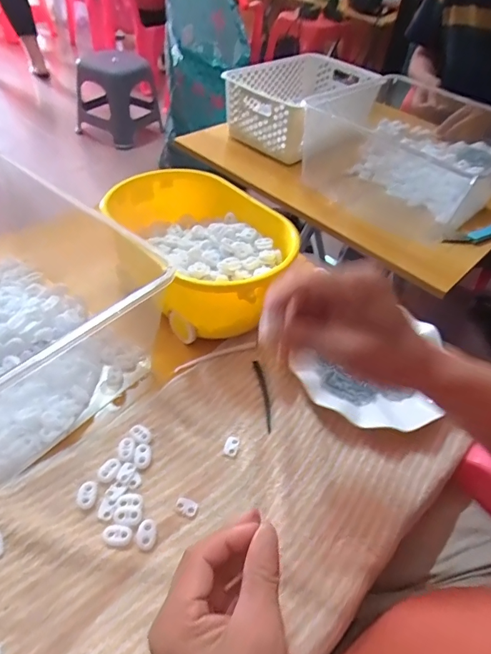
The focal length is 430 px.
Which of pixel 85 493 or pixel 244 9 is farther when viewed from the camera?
pixel 244 9

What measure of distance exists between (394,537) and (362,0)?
86.98 inches

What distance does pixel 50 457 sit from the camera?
0.381 m

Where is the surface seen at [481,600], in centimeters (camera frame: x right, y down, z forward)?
(16.8, 19.4, 30.5)

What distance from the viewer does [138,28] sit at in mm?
2140

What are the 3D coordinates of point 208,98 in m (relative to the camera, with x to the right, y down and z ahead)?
(-0.114, -0.713, 1.343)

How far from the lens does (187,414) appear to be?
0.421 meters

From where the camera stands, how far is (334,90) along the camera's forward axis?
956mm

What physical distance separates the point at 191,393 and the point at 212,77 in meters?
1.114

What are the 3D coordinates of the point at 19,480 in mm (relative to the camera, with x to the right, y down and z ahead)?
(-192, 131, 366)

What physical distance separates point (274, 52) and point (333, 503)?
7.382 feet

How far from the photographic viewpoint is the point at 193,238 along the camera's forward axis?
53.7cm

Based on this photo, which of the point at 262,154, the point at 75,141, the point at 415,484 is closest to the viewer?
the point at 415,484

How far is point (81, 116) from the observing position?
1882mm

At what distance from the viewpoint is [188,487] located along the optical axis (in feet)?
1.240

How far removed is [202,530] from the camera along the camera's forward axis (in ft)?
1.158

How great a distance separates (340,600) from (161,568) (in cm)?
13.9

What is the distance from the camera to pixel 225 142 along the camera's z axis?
0.871 metres

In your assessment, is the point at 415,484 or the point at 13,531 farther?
the point at 415,484

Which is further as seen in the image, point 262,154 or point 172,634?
point 262,154

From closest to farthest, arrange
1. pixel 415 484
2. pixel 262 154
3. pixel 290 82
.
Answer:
pixel 415 484, pixel 262 154, pixel 290 82

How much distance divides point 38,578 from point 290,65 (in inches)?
38.73

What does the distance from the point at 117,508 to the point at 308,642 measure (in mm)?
175
